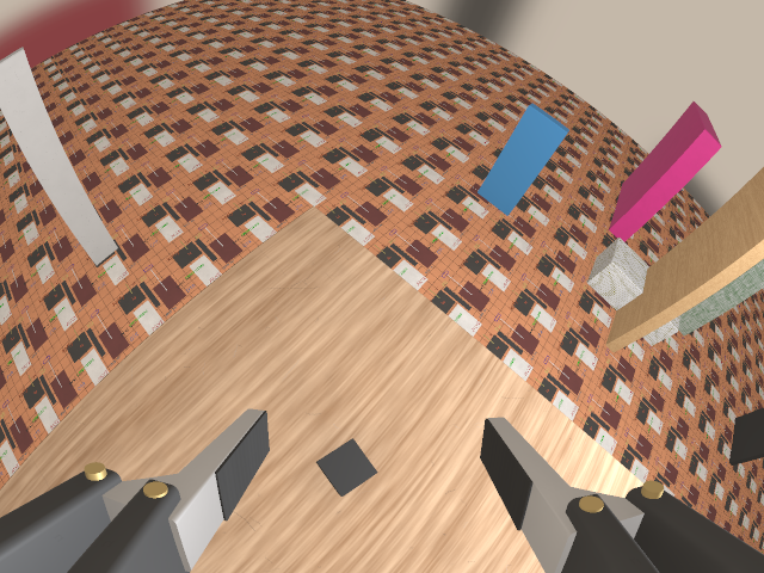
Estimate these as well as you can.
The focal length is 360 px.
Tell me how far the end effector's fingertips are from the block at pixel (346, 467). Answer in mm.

234 millimeters

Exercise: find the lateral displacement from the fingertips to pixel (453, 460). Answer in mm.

right: 77 millimeters

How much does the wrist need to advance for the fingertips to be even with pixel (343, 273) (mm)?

329 millimeters

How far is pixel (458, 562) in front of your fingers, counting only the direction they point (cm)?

17.9 centimeters

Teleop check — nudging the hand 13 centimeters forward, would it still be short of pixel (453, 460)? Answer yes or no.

yes

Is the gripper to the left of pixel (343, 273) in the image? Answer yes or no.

no

